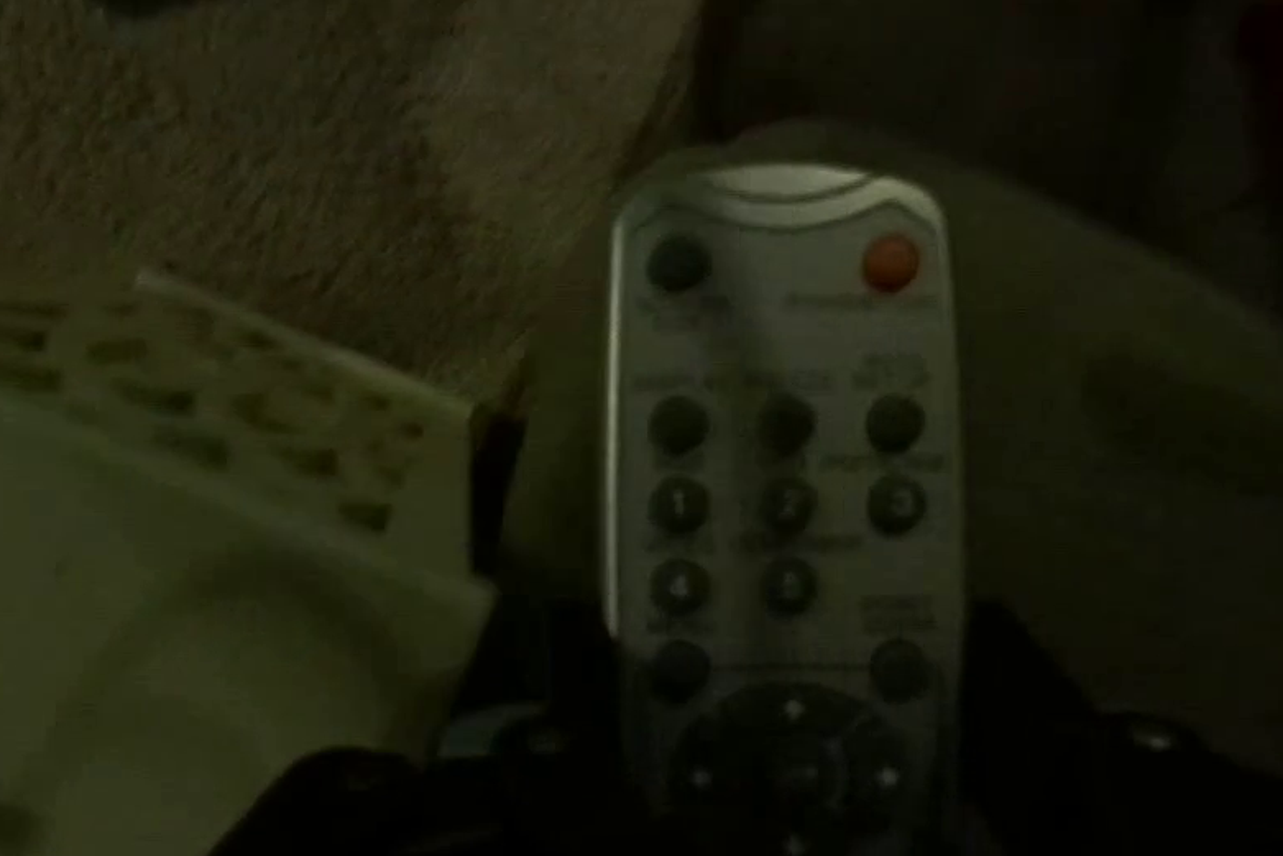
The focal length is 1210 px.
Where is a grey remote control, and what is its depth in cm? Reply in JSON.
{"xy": [786, 424], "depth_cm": 15.7}
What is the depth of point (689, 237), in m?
0.16
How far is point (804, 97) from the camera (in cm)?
57.7
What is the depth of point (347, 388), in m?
0.75
